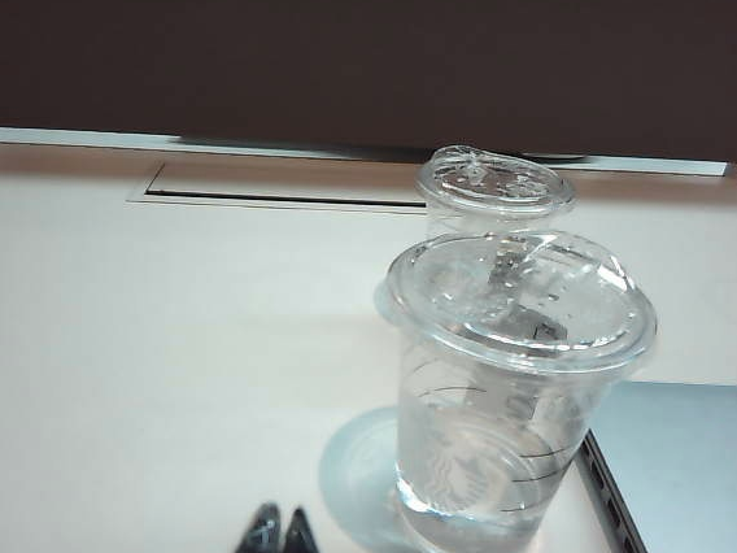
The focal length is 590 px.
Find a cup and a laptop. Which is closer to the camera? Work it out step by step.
Cup: pixel (519, 325), depth ≈ 19.7 cm
Laptop: pixel (663, 449), depth ≈ 29.5 cm
Compare the depths: 19.7 < 29.5
Answer: cup
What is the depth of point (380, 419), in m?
0.334
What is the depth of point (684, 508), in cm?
26.4
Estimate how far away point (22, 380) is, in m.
0.346
